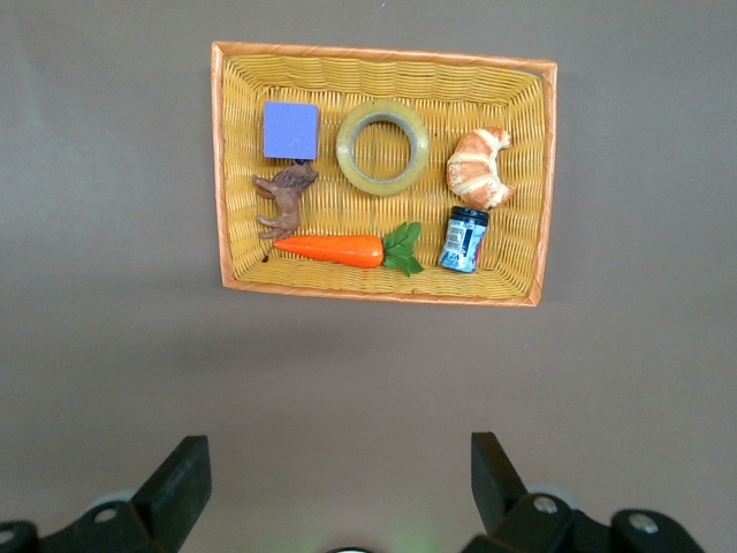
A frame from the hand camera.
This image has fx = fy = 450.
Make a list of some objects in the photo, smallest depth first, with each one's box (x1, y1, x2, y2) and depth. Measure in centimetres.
blue block: [264, 101, 319, 160]; 50.7 cm
yellow tape roll: [336, 99, 430, 196]; 52.6 cm
croissant: [447, 127, 516, 210]; 53.6 cm
blue plastic bottle: [440, 206, 488, 273]; 54.9 cm
yellow wicker basket: [212, 41, 557, 306]; 55.1 cm
brown lion figurine: [253, 161, 318, 240]; 55.4 cm
orange toy carrot: [273, 222, 423, 275]; 56.9 cm

